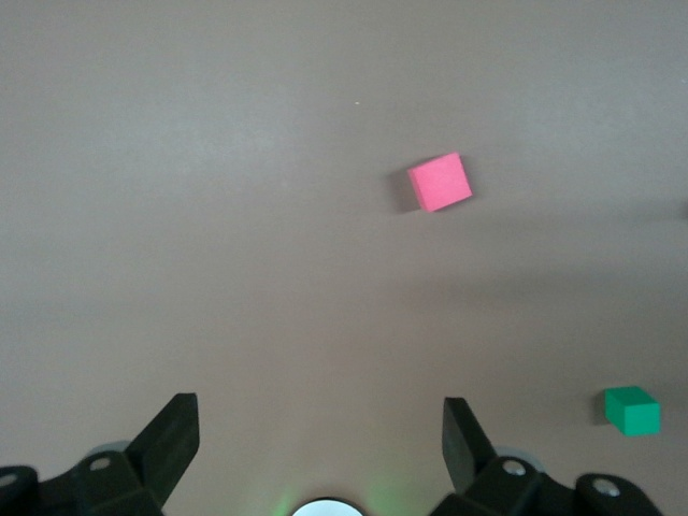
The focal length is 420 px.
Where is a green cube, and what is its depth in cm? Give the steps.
Pixel: (631, 409)
Edges: (632, 386), (632, 435)
Size in pixels = 435 - 386 = 49 px
Real size: about 7.3 cm
Distance from the camera = focal length * real size / size in pixels = 420 * 7.3 / 49 = 62.6 cm
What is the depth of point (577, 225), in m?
0.595
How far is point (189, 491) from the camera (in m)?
0.715
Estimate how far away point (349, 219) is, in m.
0.606
